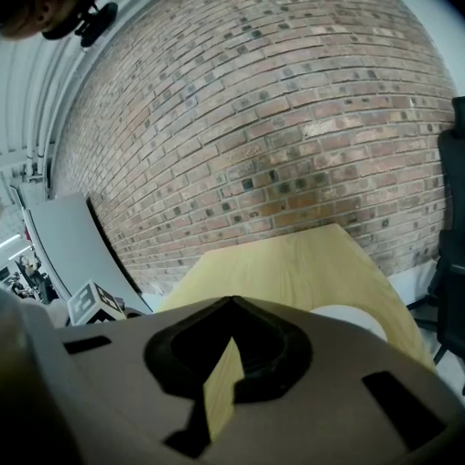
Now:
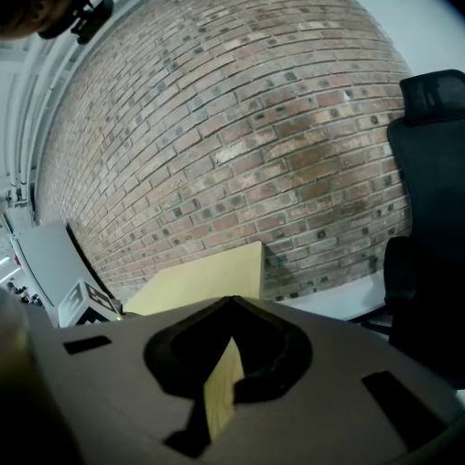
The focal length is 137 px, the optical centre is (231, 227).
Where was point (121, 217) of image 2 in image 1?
[165, 187]
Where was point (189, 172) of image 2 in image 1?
[272, 140]
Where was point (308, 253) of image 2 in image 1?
[372, 240]
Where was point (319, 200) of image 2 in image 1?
[388, 189]
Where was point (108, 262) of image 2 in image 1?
[135, 241]
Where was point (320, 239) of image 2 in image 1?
[384, 227]
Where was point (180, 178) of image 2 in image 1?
[259, 145]
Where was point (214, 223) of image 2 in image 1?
[290, 200]
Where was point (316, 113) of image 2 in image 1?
[391, 112]
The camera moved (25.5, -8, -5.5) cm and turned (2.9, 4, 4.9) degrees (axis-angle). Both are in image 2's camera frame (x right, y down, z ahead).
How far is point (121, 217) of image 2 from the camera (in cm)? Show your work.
Match in image 1: (165, 187)
Lens distortion: too large to triangulate
Depth ≈ 67.7 cm
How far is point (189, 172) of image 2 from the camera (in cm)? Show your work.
Match in image 1: (272, 140)
Lens distortion: too large to triangulate
Depth ≈ 51.4 cm
